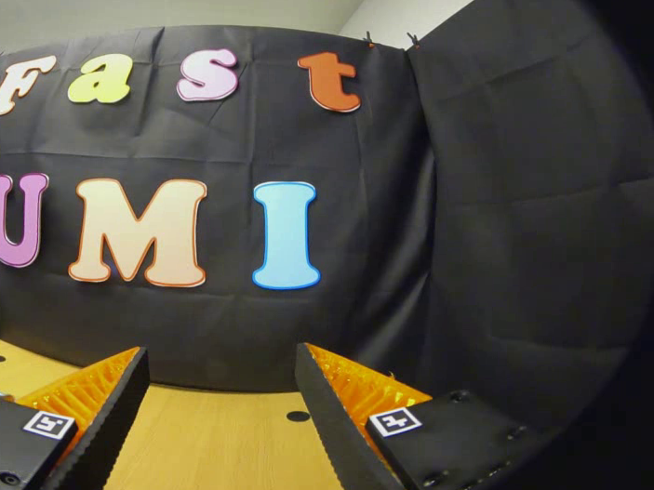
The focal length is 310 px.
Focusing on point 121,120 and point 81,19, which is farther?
point 81,19

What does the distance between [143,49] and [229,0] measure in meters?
1.535

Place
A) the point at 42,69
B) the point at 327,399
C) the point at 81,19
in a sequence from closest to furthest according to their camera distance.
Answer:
the point at 327,399, the point at 42,69, the point at 81,19

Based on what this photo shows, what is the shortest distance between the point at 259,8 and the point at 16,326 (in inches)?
108.16

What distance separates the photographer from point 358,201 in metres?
0.872

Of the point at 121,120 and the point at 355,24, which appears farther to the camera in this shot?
the point at 355,24

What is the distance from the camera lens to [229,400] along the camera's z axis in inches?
26.95

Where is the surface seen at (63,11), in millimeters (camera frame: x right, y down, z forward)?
(-1854, -2184, 922)

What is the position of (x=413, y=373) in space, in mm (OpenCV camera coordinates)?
(343, 501, 946)

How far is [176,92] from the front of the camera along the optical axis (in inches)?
28.85

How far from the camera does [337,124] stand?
883 millimetres

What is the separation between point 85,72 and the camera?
1.991 ft

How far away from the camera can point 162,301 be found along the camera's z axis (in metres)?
0.688

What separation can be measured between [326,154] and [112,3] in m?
2.348

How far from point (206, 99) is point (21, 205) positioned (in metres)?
0.702

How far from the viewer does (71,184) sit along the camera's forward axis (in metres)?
0.586

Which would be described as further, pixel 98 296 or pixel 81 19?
pixel 81 19

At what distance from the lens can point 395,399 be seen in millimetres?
106

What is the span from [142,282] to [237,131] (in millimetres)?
567

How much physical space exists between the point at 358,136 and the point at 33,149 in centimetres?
105.4

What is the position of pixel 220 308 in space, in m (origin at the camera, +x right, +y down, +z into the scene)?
(-0.272, 0.196, 0.738)

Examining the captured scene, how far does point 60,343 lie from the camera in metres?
0.566

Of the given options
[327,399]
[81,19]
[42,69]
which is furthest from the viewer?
[81,19]
